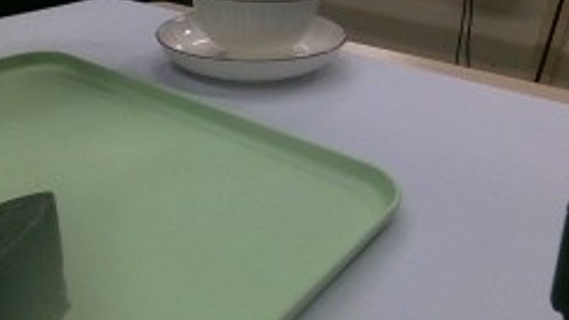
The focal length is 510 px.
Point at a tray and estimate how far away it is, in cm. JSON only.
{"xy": [222, 215], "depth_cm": 27.8}
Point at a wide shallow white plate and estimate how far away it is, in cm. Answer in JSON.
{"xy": [273, 69], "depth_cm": 42.4}
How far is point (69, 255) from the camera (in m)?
0.247
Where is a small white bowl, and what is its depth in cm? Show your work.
Pixel: (255, 8)
Edges: (198, 15), (316, 15)
Size in pixels = 316 - 198 = 118 px
Actual size ~ 10.3 cm
Depth = focal length * actual size / size in pixels = 510 * 10.3 / 118 = 44.5 cm
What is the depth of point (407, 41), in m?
1.596
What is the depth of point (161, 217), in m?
0.274
